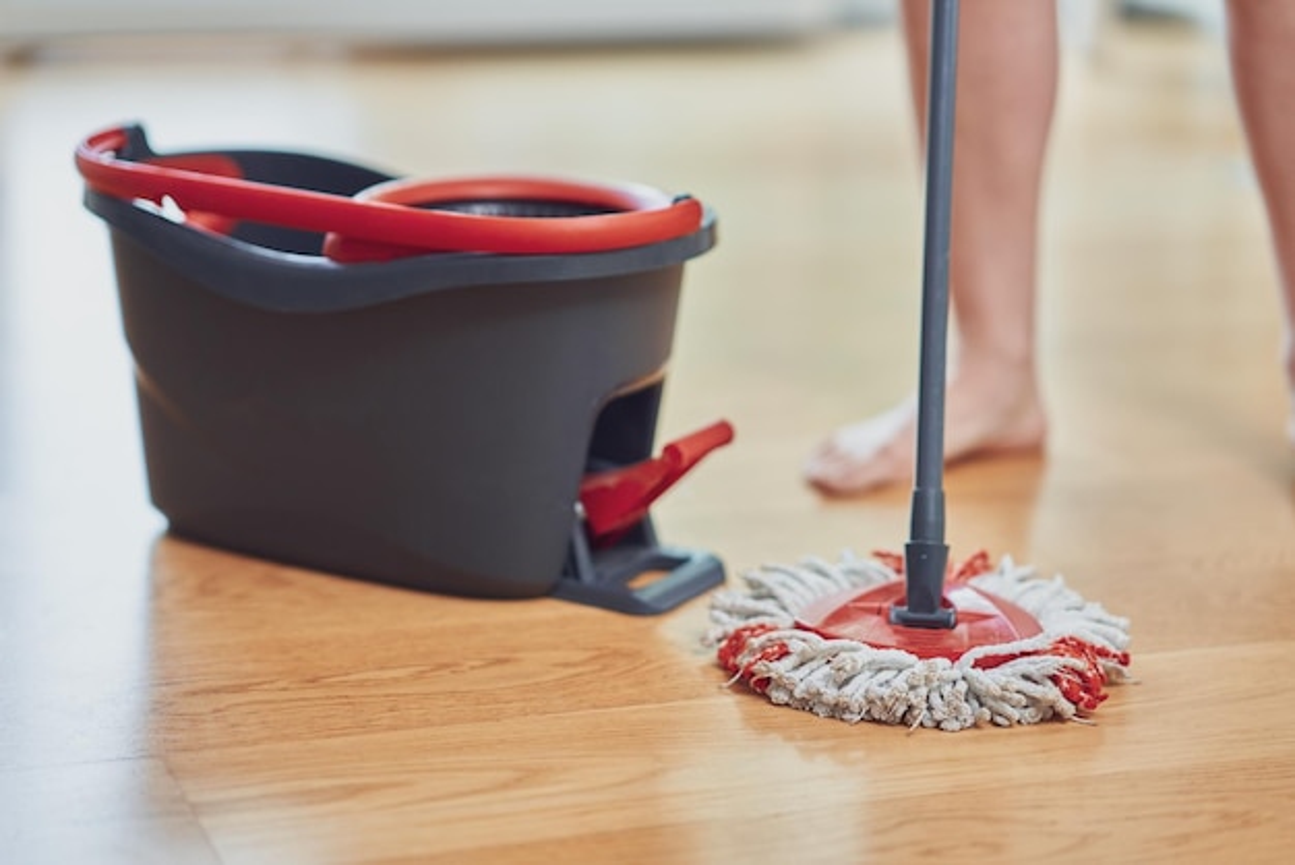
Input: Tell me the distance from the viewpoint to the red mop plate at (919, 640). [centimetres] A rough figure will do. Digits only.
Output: 203
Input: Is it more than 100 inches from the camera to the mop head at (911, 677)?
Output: no
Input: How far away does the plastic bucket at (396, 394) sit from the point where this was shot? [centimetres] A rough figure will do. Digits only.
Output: 217
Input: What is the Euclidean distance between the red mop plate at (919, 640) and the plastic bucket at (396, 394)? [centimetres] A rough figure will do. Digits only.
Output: 41
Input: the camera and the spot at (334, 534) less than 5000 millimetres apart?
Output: yes
